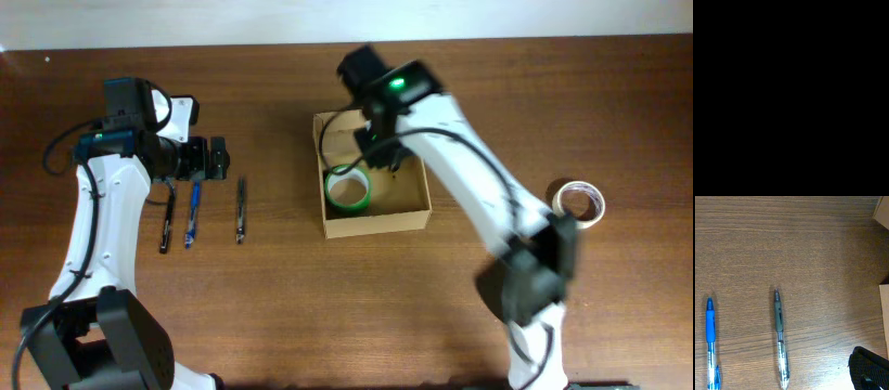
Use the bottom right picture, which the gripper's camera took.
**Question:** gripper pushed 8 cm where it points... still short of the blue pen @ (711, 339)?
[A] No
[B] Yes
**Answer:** B

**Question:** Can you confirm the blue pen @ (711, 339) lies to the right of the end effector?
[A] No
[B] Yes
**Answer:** A

